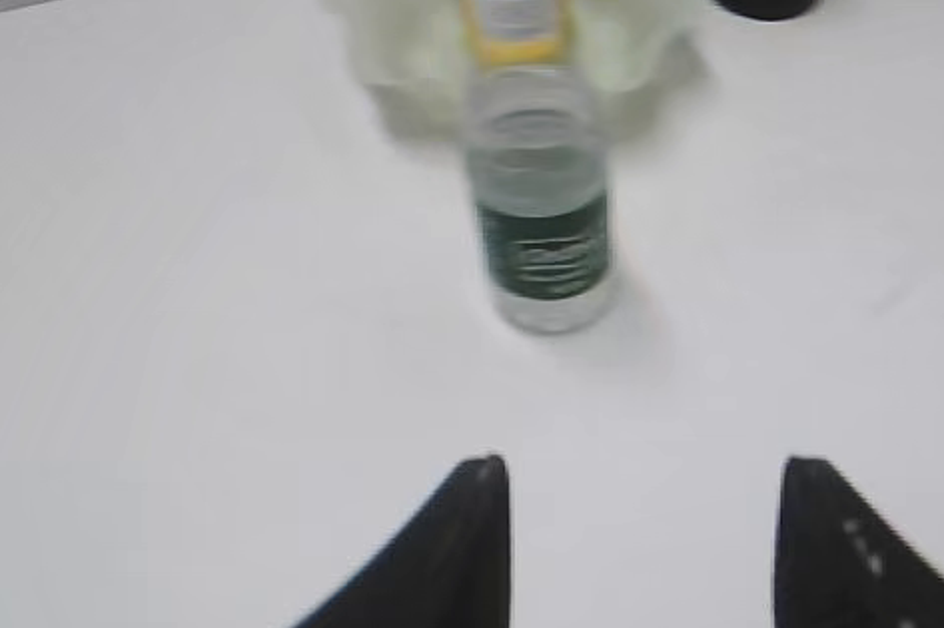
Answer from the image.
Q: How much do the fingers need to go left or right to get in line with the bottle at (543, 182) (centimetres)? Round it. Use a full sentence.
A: The TCP must translate sideways to align with the bottle at (543, 182), by 3 cm left.
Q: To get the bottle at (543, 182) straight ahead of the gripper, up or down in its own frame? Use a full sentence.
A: To aim directly at the bottle at (543, 182), the end effector must shift, in its own frame, down.
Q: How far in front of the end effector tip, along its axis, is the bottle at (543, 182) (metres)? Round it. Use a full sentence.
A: Counting only the direction the gripper points, the bottle at (543, 182) is ahead of the jaw tips by 0.27 m.
